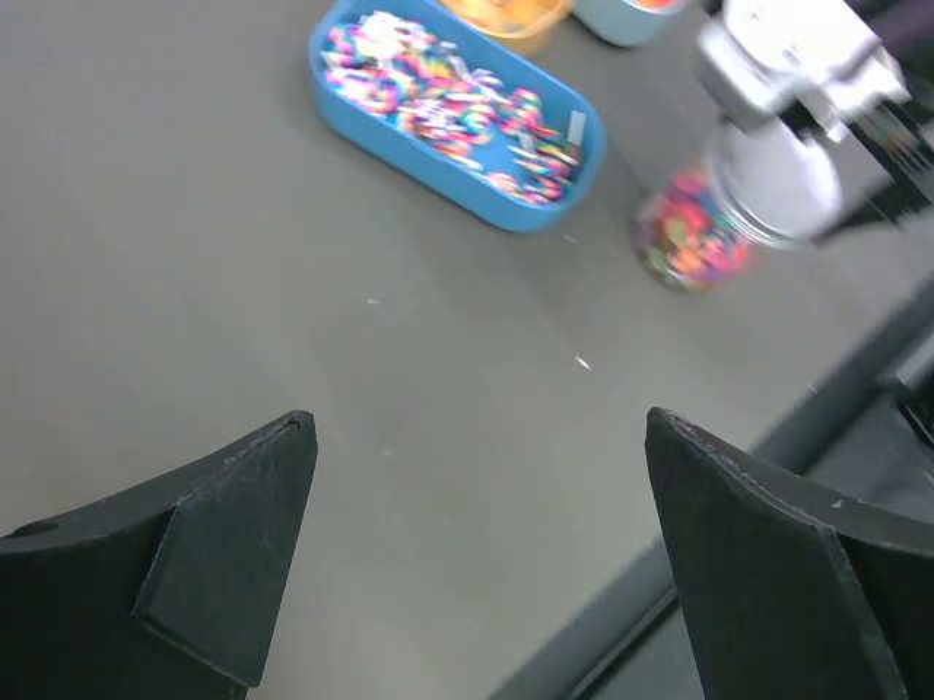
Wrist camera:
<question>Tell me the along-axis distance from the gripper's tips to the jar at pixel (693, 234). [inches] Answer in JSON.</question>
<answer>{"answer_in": 8.6}</answer>
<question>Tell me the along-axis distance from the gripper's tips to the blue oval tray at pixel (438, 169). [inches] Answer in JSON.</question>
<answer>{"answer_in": 9.2}</answer>
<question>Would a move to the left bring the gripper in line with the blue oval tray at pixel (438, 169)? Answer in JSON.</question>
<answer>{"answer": true}</answer>
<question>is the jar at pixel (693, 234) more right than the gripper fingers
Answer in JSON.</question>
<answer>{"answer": true}</answer>
